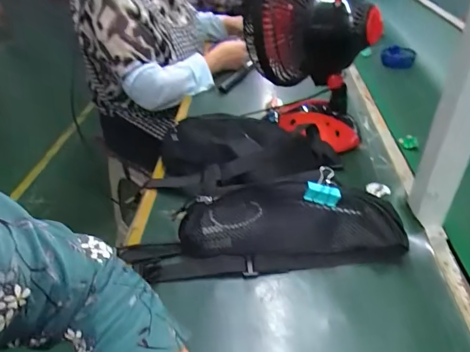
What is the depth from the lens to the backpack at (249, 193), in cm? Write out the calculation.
Edges: (117, 255), (406, 233)
Physical size across the view ~ 44.6 cm
Size in the image = sqrt((406 - 117)**2 + (255 - 233)**2) = 290 px
Focal length ~ 380 px
Depth = focal length * physical size / size in the image = 380 * 44.6 / 290 = 58.4 cm
